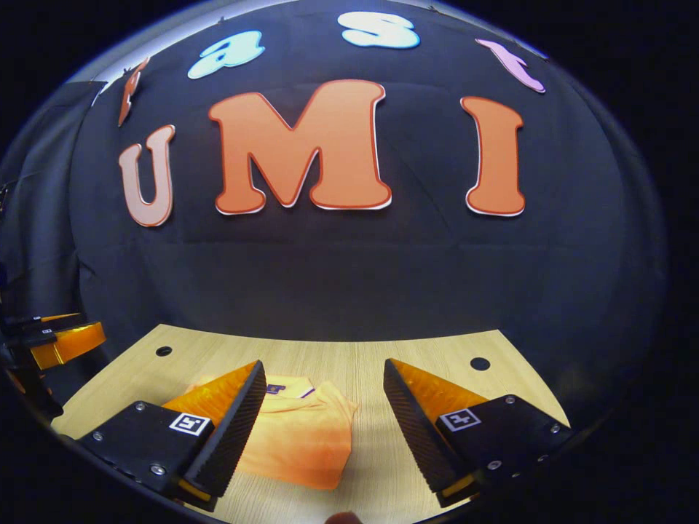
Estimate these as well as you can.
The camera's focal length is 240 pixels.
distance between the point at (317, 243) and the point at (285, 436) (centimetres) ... 40.8
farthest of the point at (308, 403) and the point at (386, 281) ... point at (386, 281)
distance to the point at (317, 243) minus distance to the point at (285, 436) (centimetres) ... 18.9
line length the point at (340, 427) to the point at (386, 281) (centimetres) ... 33.4
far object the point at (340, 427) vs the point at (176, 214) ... point at (176, 214)
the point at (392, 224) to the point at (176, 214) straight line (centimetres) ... 48.8
